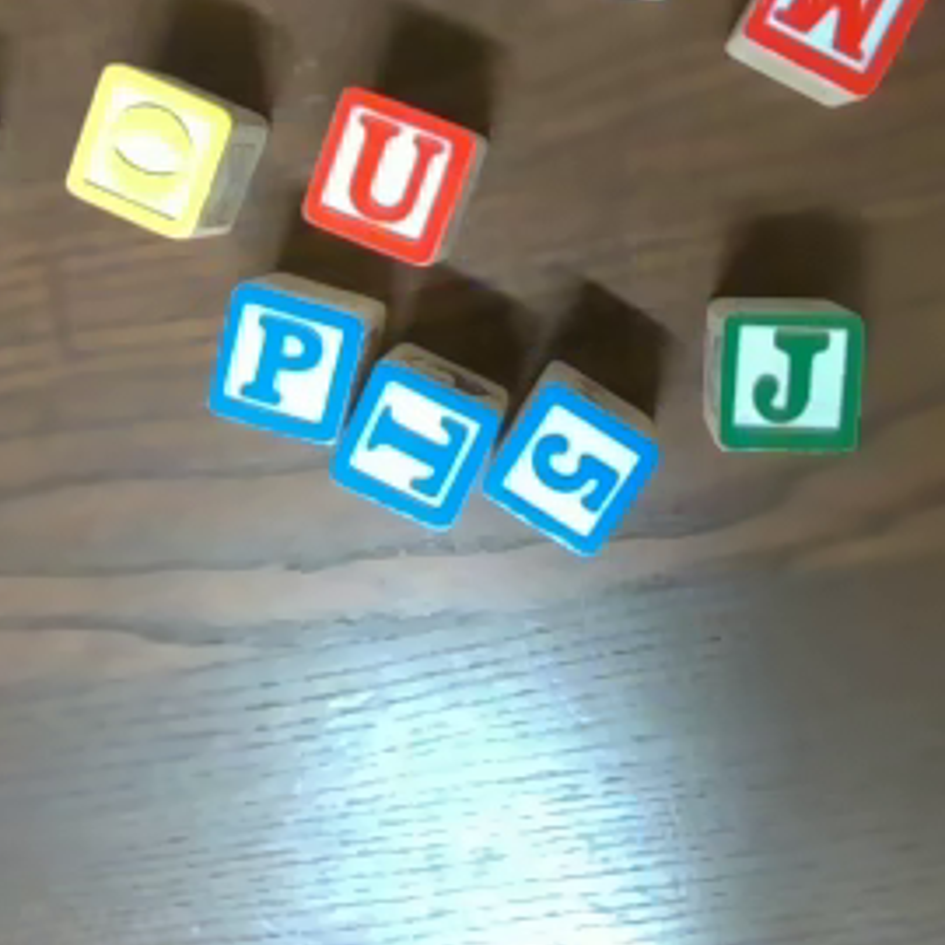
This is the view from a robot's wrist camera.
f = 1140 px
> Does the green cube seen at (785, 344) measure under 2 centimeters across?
nope
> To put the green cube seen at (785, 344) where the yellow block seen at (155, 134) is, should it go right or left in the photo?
left
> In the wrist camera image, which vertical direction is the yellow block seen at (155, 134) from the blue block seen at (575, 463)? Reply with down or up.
up
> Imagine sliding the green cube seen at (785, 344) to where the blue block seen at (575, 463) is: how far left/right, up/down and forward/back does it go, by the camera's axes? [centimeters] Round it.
4 centimeters to the left / 3 centimeters down / 1 centimeter forward
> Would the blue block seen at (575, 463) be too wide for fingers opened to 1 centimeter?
yep
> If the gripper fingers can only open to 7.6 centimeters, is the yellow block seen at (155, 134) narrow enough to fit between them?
yep
